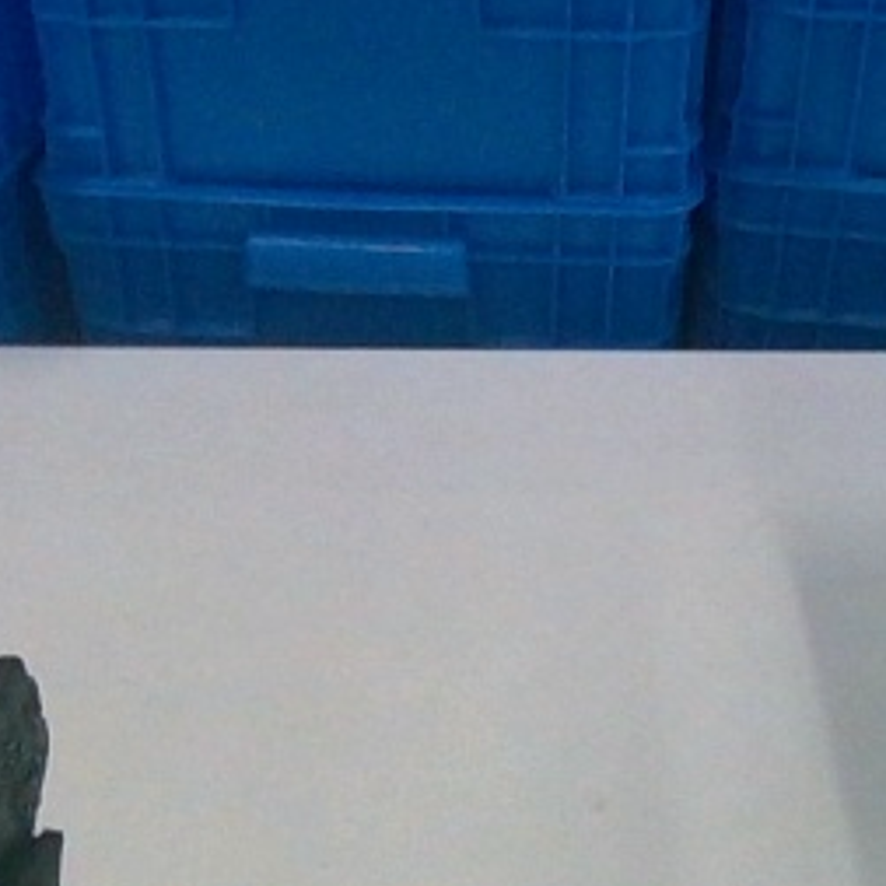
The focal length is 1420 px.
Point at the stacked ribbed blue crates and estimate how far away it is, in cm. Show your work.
Position in the image: (358, 8)
Endpoints: (36, 28), (709, 28)
Size in the image = 709 − 36 = 673 px
Real size ≈ 29.5 cm
Depth = focal length × real size / size in the image = 1420 × 29.5 / 673 = 62.2 cm
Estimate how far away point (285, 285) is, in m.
0.666
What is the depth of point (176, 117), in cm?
64.1
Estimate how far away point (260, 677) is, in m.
0.455
